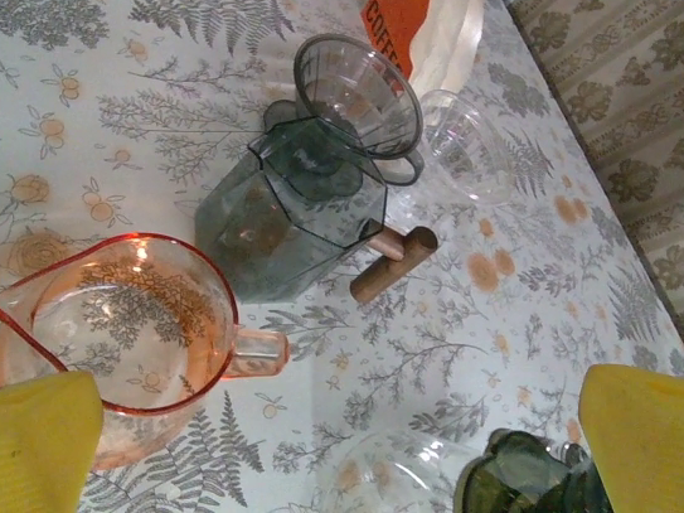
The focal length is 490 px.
Would a leftward move of the gripper carry it away from the bag at pixel (422, 14)? Reply YES or NO.
YES
Should the robot move its gripper left or right to get away from the wooden handle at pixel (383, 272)?
left
To reach the wooden handle in this image, which way should the bag at pixel (422, 14) go vertically?
down
